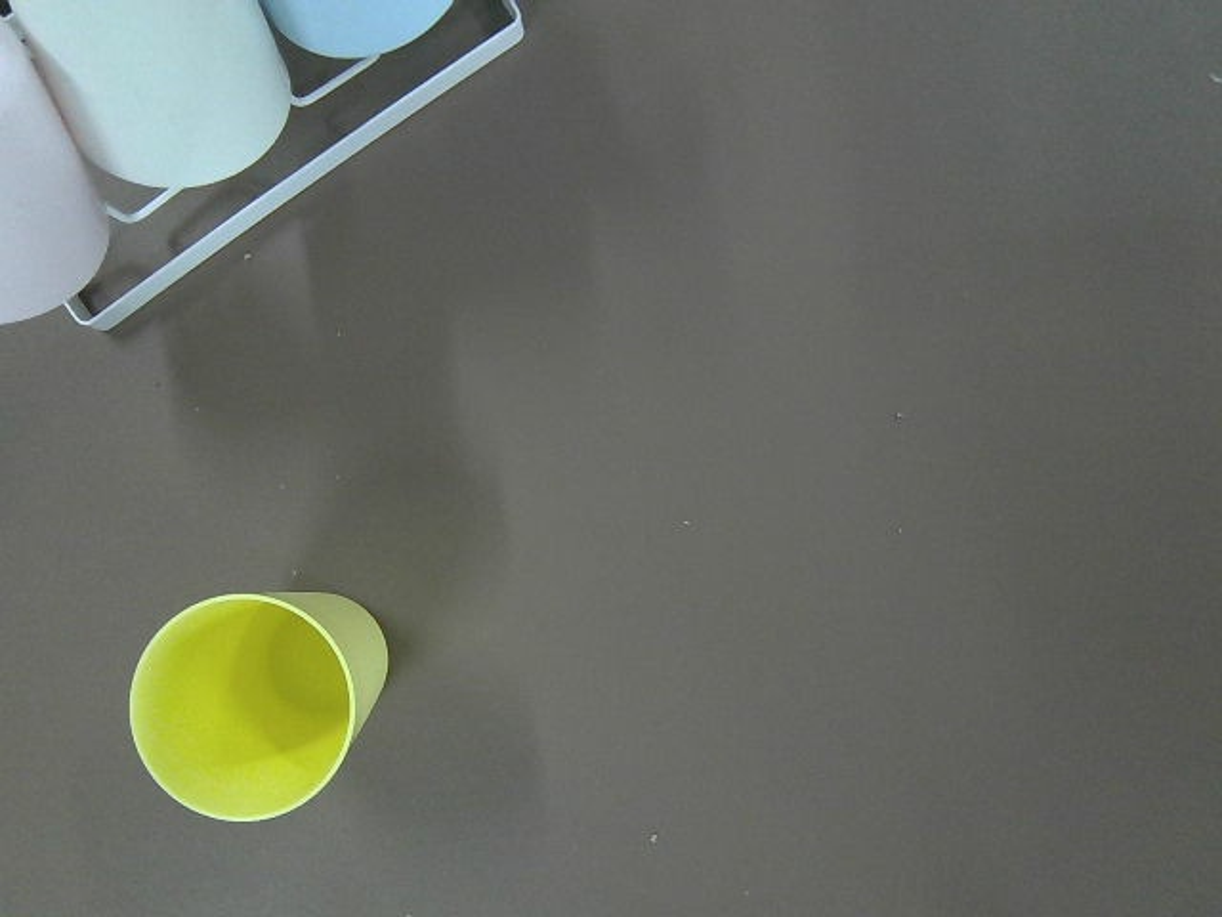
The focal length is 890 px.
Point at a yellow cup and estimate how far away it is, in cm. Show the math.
Pixel: (256, 688)
Endpoints: (258, 595), (258, 818)
Size in the image = 818 − 595 = 223 px
Actual size ≈ 8.3 cm
Distance from the camera = focal length × actual size / size in the image = 890 × 8.3 / 223 = 33.1 cm
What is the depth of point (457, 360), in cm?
37.7
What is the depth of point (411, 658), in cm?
37.5
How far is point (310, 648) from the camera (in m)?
0.37
